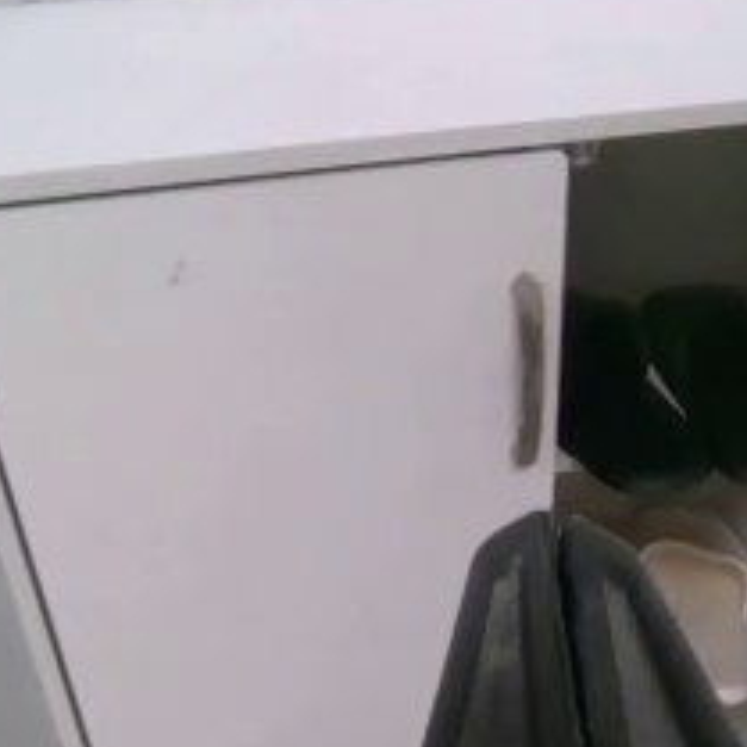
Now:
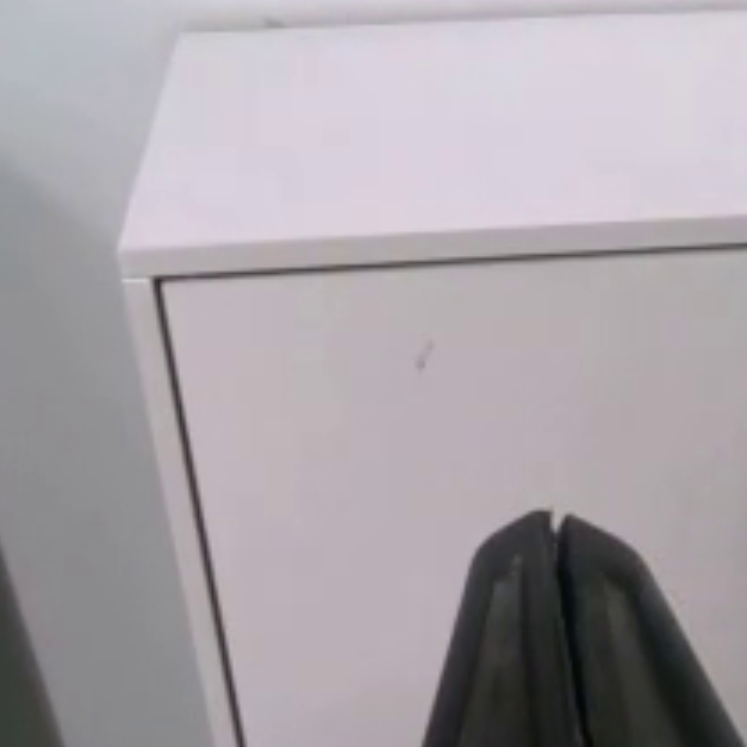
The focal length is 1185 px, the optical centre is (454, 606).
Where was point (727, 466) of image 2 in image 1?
[460, 357]
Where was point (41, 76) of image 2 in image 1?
out of view
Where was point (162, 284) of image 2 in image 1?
out of view
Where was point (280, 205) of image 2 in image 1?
[32, 145]
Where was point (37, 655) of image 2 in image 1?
out of view
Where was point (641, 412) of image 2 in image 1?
[377, 312]
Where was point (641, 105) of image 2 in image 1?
[362, 52]
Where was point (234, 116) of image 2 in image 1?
out of view
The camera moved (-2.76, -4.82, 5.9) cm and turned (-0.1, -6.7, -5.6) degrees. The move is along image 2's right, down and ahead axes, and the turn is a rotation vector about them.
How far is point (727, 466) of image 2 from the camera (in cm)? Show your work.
Match in image 1: (460, 357)
Lens distortion: small
With the camera's turn undone = (460, 357) rotated by (0.1, 6.7, 5.6) degrees = (624, 361)
Parallax in y = 361 - 466 = -105 px
Pixels from centre = 361 - 606 = -245 px
Depth = (focal length × move down - pixels from centre × move ahead) / parallax = (1185 × (-4.82) - (-245) × 5.9) / (-105) = (-5711.7 - (-1445.5)) / (-105) = -4266.2 / (-105) = 40.6 cm
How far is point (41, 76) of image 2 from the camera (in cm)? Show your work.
Match in image 1: out of view, so can't triangulate
Estimated depth ≈ 54.9 cm
